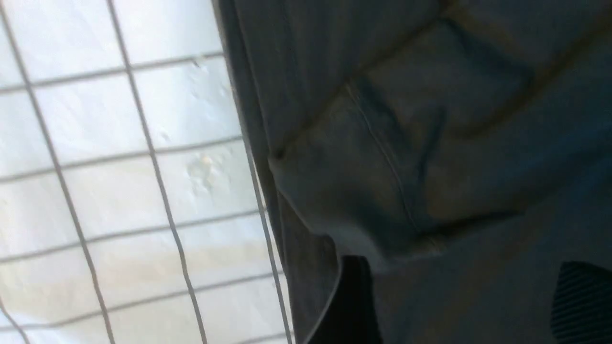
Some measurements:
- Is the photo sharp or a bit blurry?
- The photo is a bit blurry.
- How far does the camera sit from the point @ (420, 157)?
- ~0.227 m
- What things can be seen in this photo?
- There is a dark fabric item, a white surface with a grid of dark lines, and the dark tips of a gripper at the bottom edge.
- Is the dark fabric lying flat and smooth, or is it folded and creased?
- It is folded and creased.
